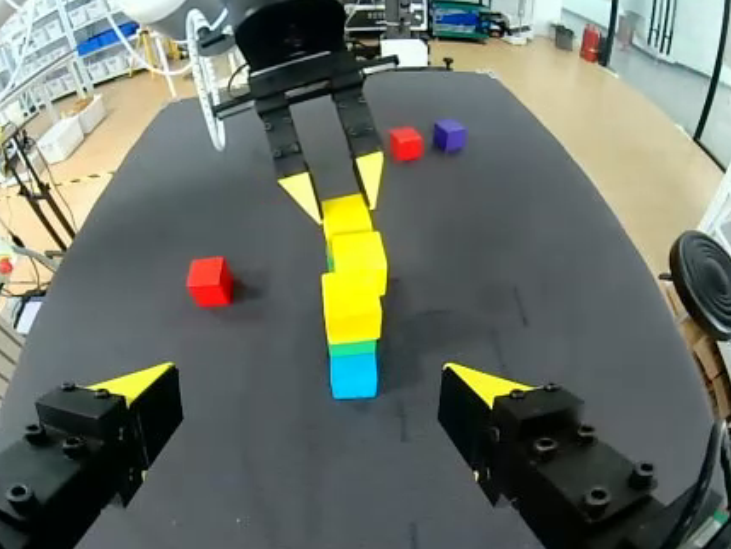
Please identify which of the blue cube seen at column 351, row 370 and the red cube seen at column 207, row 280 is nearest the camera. blue cube
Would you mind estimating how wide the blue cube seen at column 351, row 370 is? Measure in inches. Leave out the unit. 1.2
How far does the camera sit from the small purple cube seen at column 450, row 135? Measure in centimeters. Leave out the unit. 41.8
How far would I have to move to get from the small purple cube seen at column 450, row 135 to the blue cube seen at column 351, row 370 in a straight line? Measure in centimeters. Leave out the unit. 32.5
